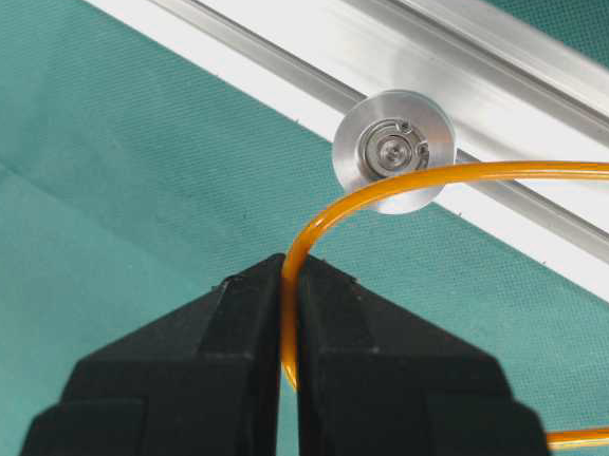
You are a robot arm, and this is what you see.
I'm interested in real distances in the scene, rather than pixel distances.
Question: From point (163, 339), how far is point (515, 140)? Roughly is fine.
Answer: 17 centimeters

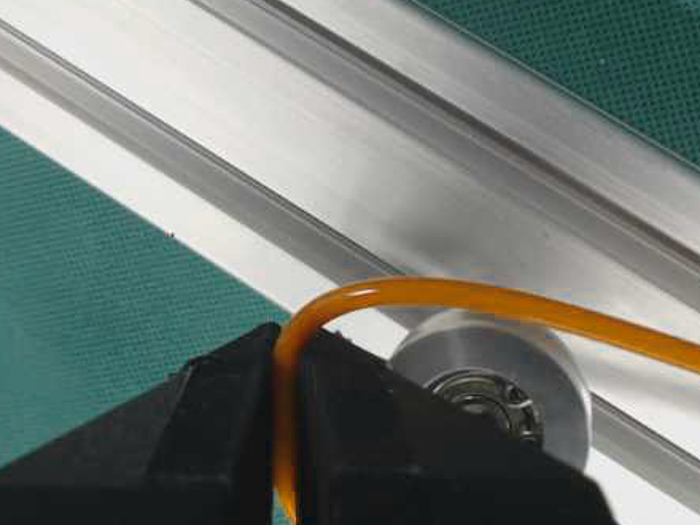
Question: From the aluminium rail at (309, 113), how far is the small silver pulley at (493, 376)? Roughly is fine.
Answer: 7 centimeters

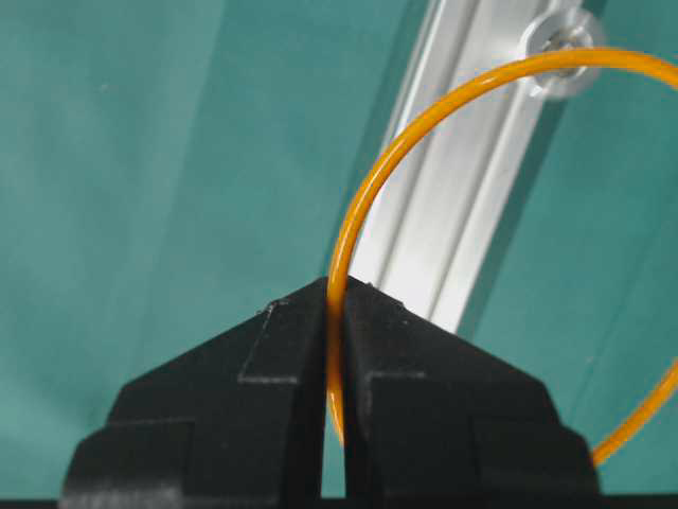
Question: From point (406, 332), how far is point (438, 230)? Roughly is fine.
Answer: 22 centimeters

